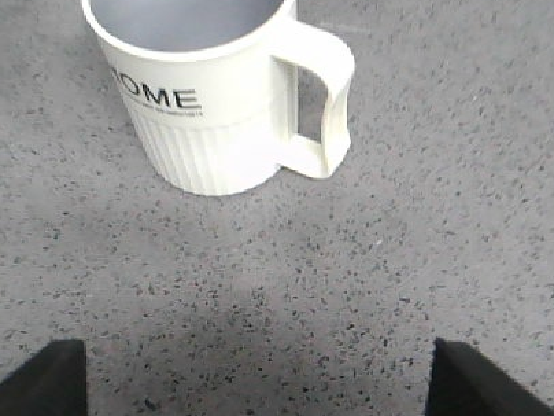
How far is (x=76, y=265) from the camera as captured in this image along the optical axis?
0.304 metres

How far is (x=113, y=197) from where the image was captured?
0.323 metres

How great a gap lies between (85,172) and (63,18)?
0.111 meters

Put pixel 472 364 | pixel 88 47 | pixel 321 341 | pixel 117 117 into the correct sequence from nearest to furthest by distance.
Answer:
1. pixel 472 364
2. pixel 321 341
3. pixel 117 117
4. pixel 88 47

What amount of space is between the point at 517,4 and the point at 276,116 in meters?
0.169

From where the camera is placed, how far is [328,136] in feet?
0.925

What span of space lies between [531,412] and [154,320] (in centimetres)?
21.7

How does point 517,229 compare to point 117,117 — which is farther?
point 117,117

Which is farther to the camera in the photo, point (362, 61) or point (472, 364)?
point (362, 61)

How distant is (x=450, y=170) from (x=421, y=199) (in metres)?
0.021

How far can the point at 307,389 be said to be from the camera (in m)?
0.267

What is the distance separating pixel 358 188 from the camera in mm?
317

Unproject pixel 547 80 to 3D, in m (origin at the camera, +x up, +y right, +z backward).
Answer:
(0.063, 0.133, -0.342)

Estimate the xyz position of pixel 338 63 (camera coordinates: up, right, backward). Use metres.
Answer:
(0.052, 0.022, -0.249)

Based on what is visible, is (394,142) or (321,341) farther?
(394,142)

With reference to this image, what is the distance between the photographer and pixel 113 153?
33.7cm

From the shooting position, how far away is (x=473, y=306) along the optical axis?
0.923 ft

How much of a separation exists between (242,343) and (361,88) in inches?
5.82

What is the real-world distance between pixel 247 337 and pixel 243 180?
72mm

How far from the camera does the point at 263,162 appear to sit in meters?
0.305

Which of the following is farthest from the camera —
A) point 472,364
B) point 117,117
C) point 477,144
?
point 117,117

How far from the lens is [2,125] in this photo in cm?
34.9

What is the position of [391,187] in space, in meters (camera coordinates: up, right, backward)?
(0.009, 0.053, -0.316)
